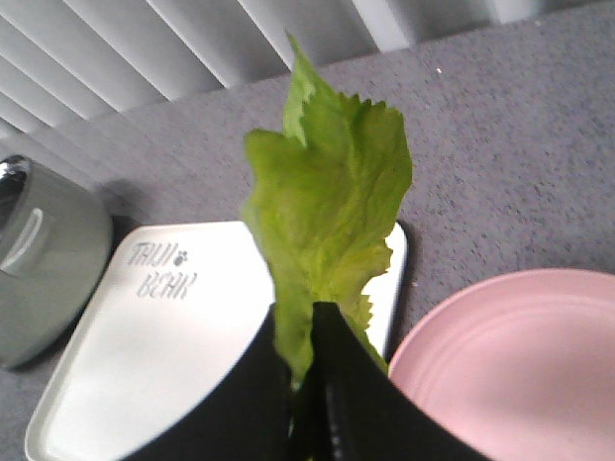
From the camera, how far is the spot at <21, 339>? A rough figure will do.
21 in

Tell me which of the spot at <464, 122> and the spot at <461, 424> is more distant from the lens.
the spot at <464, 122>

In the actual world, the spot at <21, 339> is how far from the spot at <349, 78>? A rough figure will do.
18 in

What's the distance to the spot at <1, 330> from the camera position? A rough figure will do.
21 in

what's the real distance the spot at <464, 122> to the spot at <461, 424>
A rough figure will do.
9 in

Estimate depth: the spot at <349, 78>. A rough figure will do.
21 in

